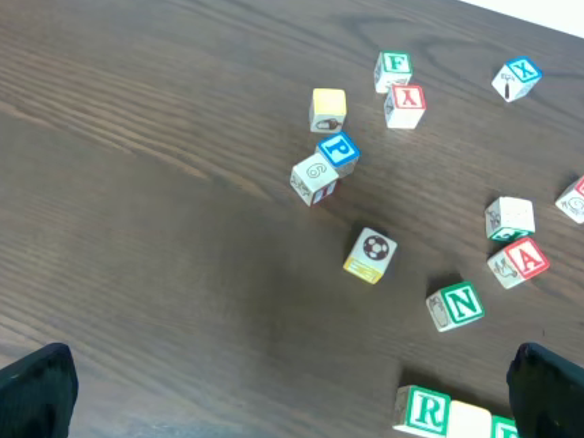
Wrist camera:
the point at 117,188 observed depth (m): 0.39
the point at 537,361 depth estimate (m): 0.08
depth to the point at 208,298 (m): 0.36
distance from camera to the point at 481,332 (m): 0.37
the point at 547,420 depth from viewpoint (m): 0.08
distance camera to the point at 119,401 (m): 0.32
lens-to-point at 138,272 distance (m): 0.36
